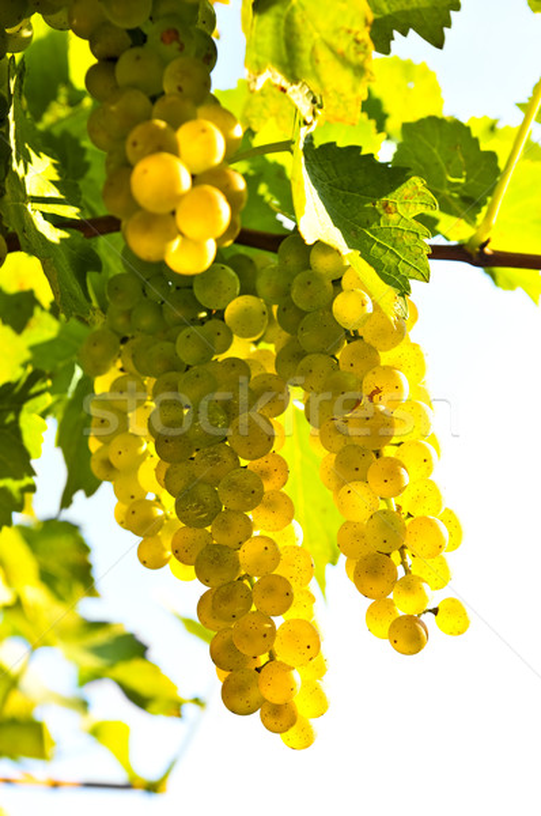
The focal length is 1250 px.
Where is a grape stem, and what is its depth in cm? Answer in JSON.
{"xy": [263, 150], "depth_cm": 40.0}
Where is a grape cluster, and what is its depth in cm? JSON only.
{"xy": [370, 435], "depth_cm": 37.9}
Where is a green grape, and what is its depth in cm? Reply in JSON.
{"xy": [159, 182], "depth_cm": 28.8}
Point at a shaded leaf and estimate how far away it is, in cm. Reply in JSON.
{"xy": [449, 165], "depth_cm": 50.7}
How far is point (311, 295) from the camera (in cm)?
39.6
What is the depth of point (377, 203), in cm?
40.0
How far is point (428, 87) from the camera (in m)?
0.513
